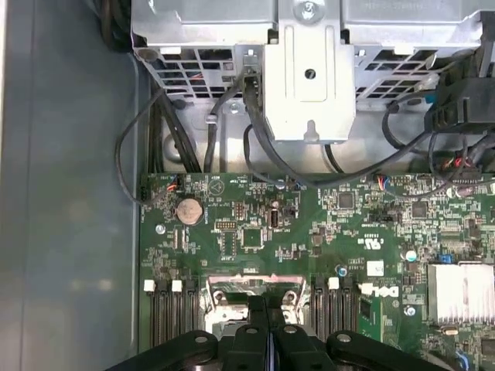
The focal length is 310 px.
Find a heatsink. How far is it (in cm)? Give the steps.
Position in the image: (461, 290)
Endpoints: (461, 264), (462, 322)
Size in the image = sqrt((462 - 461)**2 + (322 - 264)**2) = 58 px
Actual size ~ 4.3 cm
Depth = focal length * actual size / size in the image = 310 * 4.3 / 58 = 23.0 cm
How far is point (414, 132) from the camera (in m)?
0.258
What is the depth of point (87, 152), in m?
0.167
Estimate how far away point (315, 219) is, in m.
0.241
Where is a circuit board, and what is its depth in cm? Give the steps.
Position in the image: (353, 250)
Endpoints: (140, 265), (432, 274)
Size in the image = sqrt((432 - 140)**2 + (274 - 265)**2) = 292 px
Actual size ~ 22.8 cm
Depth = focal length * actual size / size in the image = 310 * 22.8 / 292 = 24.2 cm
